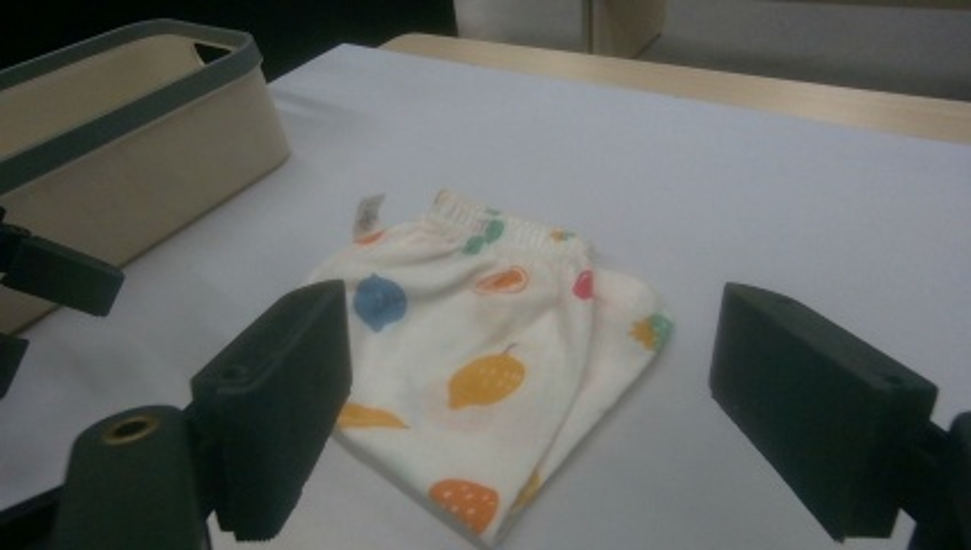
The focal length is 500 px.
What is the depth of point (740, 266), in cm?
25.1
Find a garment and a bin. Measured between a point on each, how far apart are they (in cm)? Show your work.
Garment: pixel (493, 367), depth ≈ 22.0 cm
Bin: pixel (127, 138), depth ≈ 29.9 cm
Difference across the image ≈ 25.3 cm
Depth difference = 29.9 - 22.0 = 7.9 cm
Straight-line distance = √(difference across the image² + depth difference²) = √(25.3² + 7.9²) = 26.5 cm
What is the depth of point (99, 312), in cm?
23.3
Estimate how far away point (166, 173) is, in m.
0.325
